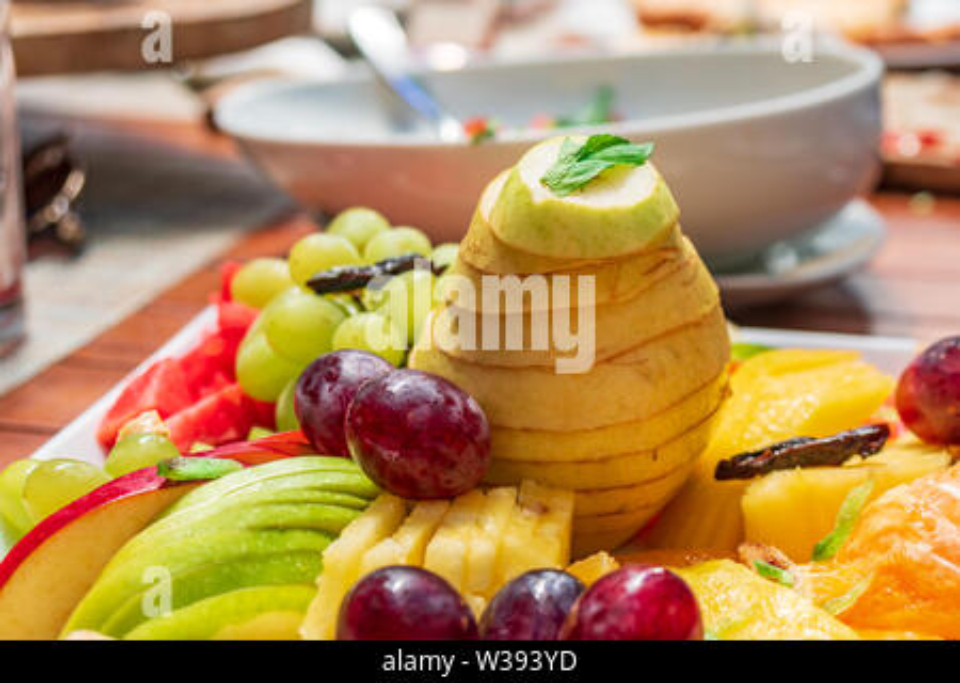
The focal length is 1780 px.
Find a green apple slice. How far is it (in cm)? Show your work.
Position in the image: (229, 613)
Edges: (126, 637), (312, 596)
Size in pixels = √((312 − 126)² + (637 − 596)²) = 190 px
Physical size ≈ 4.1 cm
Depth = focal length × physical size / size in pixels = 1780 × 4.1 / 190 = 38.4 cm
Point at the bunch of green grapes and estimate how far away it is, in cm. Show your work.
Position in the image: (331, 314)
Edges: (237, 368), (453, 244)
Size in pixels = √((453 − 237)² + (368 − 244)²) = 249 px
Physical size ≈ 6.7 cm
Depth = focal length × physical size / size in pixels = 1780 × 6.7 / 249 = 47.9 cm
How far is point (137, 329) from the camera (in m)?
0.641
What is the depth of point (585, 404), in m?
0.411
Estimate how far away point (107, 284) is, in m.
0.700
